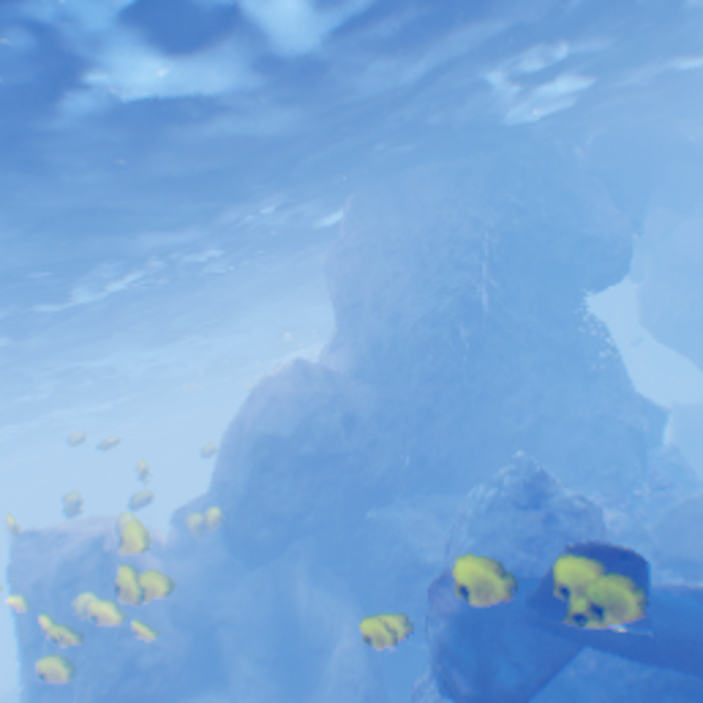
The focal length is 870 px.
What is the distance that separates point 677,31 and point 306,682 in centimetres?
1623

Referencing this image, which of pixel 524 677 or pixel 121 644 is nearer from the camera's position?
pixel 524 677

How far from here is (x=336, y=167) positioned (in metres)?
21.0

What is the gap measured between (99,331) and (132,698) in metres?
15.9

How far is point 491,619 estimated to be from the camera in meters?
11.7

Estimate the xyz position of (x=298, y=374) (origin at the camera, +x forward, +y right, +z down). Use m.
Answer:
(19.62, -1.11, 0.46)

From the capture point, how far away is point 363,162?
21.2 m

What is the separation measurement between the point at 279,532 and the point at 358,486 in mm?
1968

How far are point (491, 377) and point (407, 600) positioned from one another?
6.46 m

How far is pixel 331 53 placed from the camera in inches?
581

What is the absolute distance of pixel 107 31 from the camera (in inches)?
474

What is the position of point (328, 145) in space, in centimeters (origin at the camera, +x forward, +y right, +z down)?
(1929, -46, -463)

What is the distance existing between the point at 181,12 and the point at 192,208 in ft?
28.7

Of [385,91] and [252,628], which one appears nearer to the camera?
[385,91]

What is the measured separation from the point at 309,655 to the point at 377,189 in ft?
38.4

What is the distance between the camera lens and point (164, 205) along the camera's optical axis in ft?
65.2

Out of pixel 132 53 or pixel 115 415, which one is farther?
pixel 115 415

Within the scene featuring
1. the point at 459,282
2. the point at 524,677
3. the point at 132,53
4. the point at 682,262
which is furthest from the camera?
the point at 682,262

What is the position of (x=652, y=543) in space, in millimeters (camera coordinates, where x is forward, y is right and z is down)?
(18770, 6595, 4133)

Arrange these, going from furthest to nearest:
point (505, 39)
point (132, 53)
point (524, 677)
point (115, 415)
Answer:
point (115, 415) > point (505, 39) > point (132, 53) > point (524, 677)

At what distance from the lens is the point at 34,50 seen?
12.0 meters

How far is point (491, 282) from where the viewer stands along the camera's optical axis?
2293 centimetres

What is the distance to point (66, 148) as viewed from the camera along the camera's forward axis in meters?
15.3
